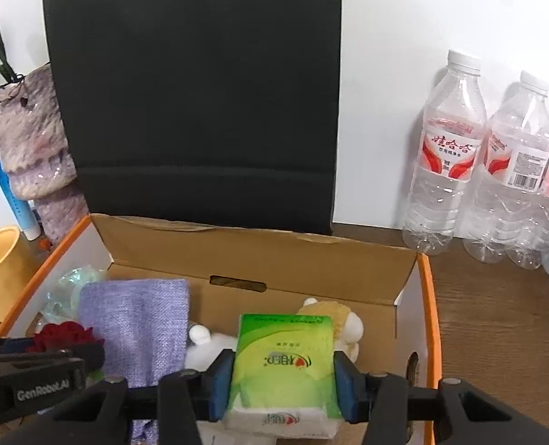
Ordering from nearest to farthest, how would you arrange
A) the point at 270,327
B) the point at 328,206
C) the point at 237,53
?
1. the point at 270,327
2. the point at 237,53
3. the point at 328,206

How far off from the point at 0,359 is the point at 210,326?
0.665 ft

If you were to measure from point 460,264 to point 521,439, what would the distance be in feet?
1.143

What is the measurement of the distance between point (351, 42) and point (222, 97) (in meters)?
0.157

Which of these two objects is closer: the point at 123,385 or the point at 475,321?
the point at 123,385

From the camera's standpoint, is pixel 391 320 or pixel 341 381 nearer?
pixel 341 381

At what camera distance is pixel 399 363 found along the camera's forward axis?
240 mm

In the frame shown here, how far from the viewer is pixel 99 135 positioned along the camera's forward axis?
0.274 metres

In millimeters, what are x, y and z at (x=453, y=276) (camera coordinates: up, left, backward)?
(-54, -200, -334)

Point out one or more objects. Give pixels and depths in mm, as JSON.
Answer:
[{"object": "open orange-edged cardboard box", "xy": [427, 310], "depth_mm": 212}, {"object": "green tissue pack", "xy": [283, 355], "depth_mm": 119}]

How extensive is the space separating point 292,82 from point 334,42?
41 mm

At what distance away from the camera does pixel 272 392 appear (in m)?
0.108

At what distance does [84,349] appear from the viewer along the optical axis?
17.9 centimetres

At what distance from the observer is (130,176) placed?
0.964 ft

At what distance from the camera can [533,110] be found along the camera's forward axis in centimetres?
25.1

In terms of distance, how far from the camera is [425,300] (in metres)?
0.221

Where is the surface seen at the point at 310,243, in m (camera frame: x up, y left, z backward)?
(-0.017, -0.030, -0.279)

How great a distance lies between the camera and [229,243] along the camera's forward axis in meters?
0.303
